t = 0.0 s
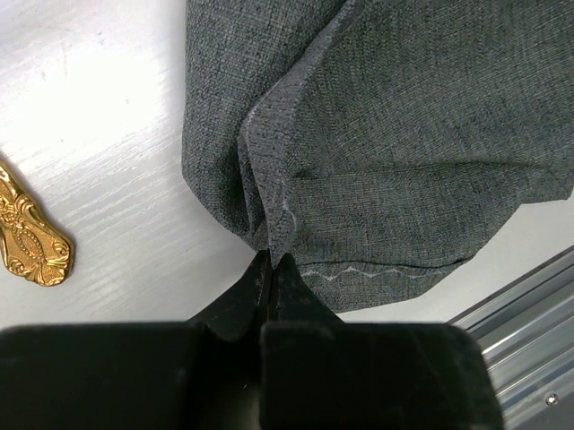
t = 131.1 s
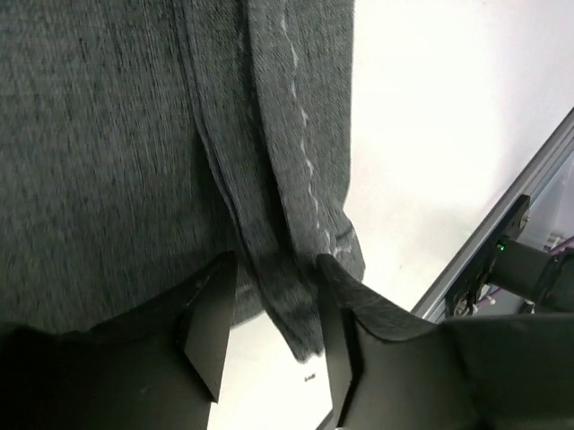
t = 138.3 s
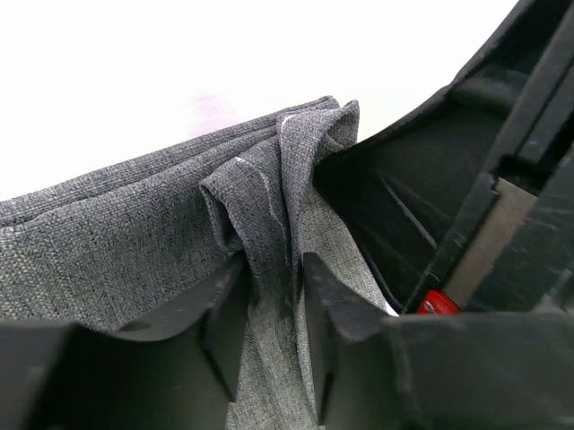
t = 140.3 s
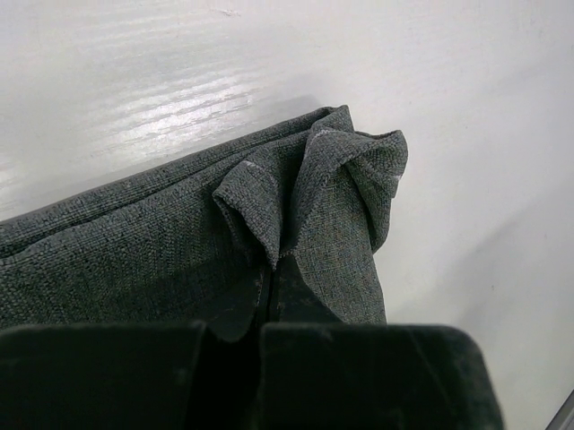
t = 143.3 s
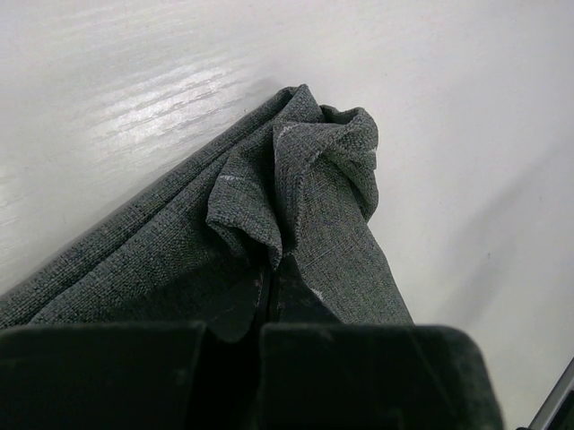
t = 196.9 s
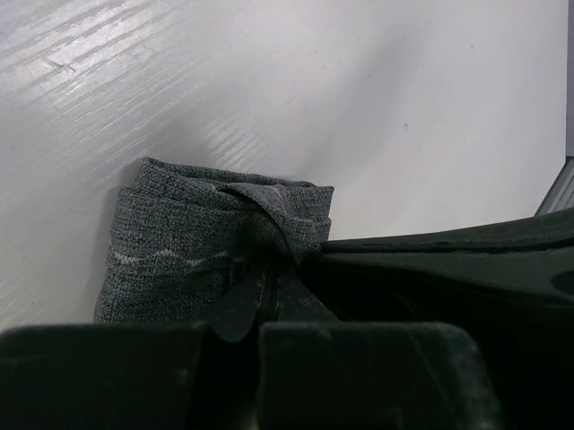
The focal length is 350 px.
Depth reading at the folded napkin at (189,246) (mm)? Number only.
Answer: 119
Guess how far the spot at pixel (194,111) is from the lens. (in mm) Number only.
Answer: 129
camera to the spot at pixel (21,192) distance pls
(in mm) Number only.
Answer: 102
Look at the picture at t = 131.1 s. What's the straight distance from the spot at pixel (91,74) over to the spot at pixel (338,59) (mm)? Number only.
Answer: 92
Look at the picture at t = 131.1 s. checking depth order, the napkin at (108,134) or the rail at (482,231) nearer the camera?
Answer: napkin
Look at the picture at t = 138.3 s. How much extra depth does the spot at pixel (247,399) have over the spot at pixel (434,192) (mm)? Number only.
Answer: 61
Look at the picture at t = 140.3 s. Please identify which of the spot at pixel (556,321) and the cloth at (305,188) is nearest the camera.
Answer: cloth at (305,188)
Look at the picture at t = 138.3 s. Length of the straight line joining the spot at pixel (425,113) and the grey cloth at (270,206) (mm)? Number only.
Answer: 70
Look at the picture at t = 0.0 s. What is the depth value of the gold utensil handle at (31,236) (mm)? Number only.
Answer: 140
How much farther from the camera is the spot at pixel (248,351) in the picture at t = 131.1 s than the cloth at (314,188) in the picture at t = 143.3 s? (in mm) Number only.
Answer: 45
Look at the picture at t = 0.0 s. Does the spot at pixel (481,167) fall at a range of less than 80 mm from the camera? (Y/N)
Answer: N
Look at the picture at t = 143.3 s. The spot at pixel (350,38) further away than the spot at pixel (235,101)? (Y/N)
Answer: Y
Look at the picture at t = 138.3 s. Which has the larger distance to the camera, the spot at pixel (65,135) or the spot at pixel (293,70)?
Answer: spot at pixel (293,70)
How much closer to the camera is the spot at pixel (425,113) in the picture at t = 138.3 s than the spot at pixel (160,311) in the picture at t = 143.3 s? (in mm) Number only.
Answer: 31
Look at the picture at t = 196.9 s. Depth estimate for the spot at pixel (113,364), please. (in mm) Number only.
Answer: 31
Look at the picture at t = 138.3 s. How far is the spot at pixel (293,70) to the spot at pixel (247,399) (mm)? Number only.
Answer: 153
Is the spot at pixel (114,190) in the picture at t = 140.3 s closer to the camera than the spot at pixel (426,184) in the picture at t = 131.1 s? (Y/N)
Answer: Y
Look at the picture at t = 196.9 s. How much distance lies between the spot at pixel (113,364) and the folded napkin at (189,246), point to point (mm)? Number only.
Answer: 90
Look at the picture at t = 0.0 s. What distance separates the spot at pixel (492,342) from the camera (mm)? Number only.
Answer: 230
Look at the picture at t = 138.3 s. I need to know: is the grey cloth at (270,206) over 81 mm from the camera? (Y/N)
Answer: Y
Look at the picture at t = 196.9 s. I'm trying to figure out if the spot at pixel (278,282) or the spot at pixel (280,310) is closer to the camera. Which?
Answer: spot at pixel (280,310)
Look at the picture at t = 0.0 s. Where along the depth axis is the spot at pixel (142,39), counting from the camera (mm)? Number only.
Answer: 130
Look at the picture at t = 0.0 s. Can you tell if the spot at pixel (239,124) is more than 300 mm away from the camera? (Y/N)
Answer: N
